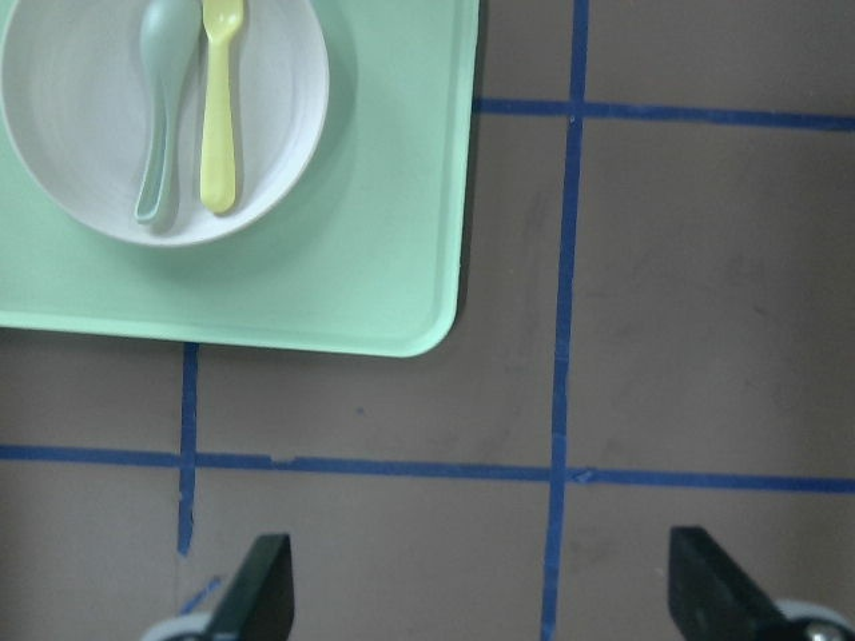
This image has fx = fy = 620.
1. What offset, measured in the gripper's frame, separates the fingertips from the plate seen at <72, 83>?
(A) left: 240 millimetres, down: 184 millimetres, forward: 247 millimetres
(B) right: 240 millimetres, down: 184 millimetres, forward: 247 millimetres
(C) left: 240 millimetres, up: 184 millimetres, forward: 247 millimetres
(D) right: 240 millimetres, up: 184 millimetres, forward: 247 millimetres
(C) left: 240 millimetres, up: 184 millimetres, forward: 247 millimetres
